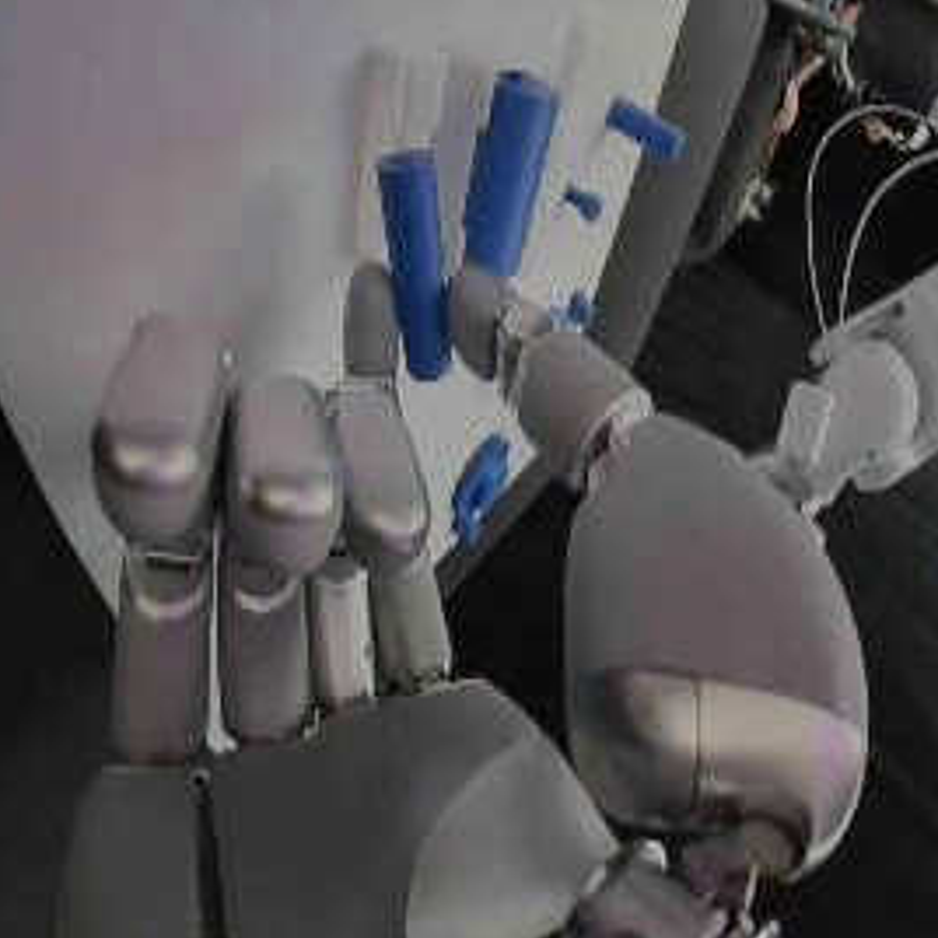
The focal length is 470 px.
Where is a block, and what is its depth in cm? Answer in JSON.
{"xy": [505, 134], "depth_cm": 14.8}
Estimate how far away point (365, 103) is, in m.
0.130
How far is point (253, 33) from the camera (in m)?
0.094
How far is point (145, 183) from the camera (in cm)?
9.2
